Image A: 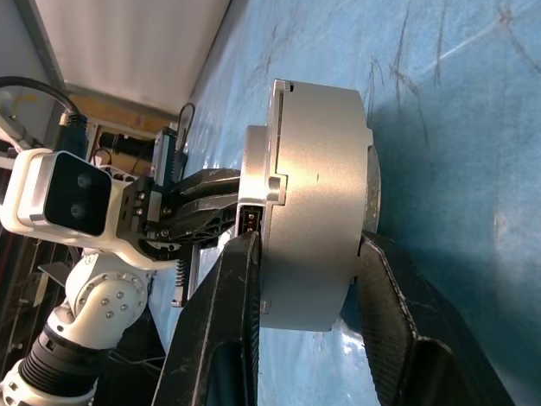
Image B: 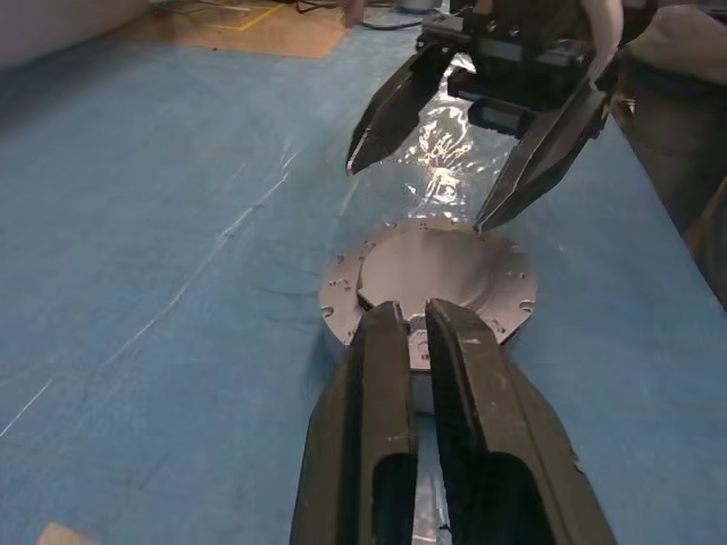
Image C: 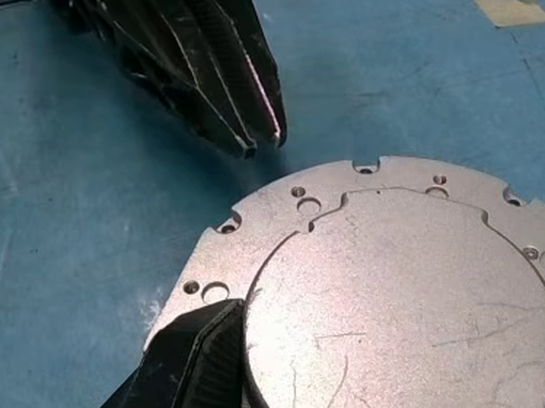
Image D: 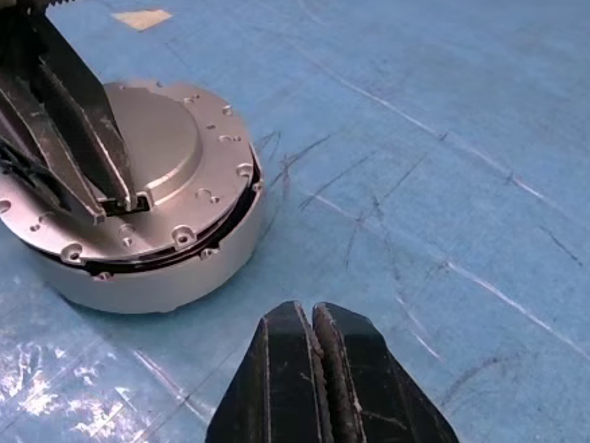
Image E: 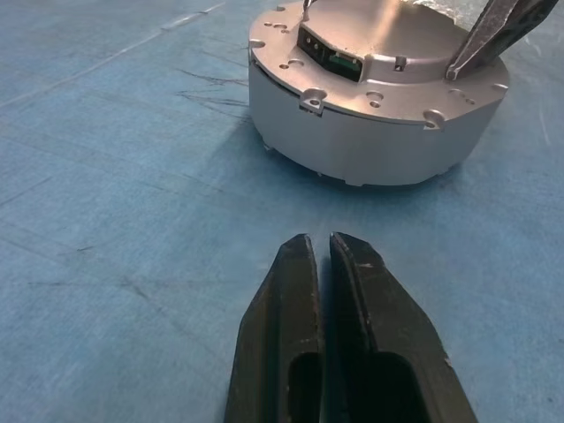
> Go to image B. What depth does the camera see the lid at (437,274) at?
~19.6 cm
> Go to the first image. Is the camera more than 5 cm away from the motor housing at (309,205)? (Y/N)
Y
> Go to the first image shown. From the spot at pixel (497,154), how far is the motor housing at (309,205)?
~5.5 cm
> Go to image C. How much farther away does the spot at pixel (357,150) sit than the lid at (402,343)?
~9.3 cm
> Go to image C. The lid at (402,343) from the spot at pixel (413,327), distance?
~0.4 cm
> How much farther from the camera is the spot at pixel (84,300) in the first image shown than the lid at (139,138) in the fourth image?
6.3 cm
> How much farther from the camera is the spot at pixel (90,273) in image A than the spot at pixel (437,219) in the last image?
12.9 cm
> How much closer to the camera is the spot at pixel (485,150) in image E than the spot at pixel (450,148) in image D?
11.1 cm
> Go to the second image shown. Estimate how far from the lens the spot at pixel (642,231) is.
~32.2 cm
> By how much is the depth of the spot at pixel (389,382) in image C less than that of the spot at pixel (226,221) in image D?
9.7 cm
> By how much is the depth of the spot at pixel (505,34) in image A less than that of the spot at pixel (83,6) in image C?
5.8 cm
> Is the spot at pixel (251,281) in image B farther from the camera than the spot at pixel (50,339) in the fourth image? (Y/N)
Y
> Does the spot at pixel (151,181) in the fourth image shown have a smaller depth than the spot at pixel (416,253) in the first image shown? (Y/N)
N
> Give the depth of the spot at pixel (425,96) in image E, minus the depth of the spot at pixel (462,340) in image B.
2.7 cm
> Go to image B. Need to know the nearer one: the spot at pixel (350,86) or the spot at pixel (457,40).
the spot at pixel (457,40)
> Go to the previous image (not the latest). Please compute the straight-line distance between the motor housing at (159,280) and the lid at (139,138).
~5.3 cm
